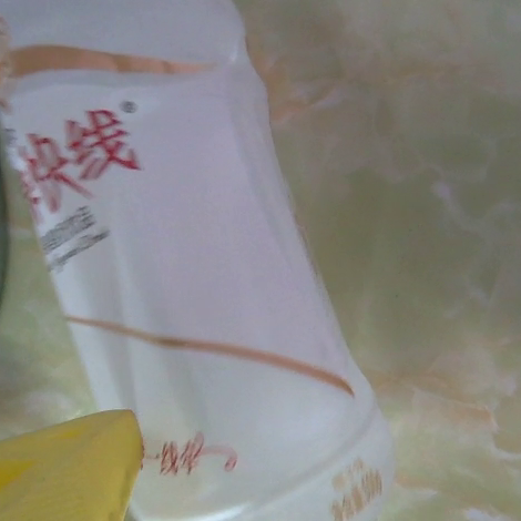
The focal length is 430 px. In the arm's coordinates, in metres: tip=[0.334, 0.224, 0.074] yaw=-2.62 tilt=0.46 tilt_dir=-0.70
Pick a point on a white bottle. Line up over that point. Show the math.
White bottle: at (126, 93)
Spot straight below the gripper: (331, 424)
Error right in the picture ≈ -0.038 m
Error up in the picture ≈ 0.070 m
Picture right, in the arm's axes = (cos(yaw), sin(yaw)) = (cos(-2.62), sin(-2.62)) = (-0.867, -0.498)
Picture up, in the arm's axes = (-sin(yaw), cos(yaw)) = (0.498, -0.867)
Move = error right × picture right + error up × picture up = -0.038 × (-0.867, -0.498) + 0.070 × (0.498, -0.867) = (0.068, -0.042) m
Target = tip + move = (0.334, 0.224) + (0.068, -0.042) = (0.402, 0.182) m
Length of the move = √(0.068² + (-0.042)²) = 0.080 m
Lined up before the move (within 0.02 m)? 0.080 ≥ 0.02, so no
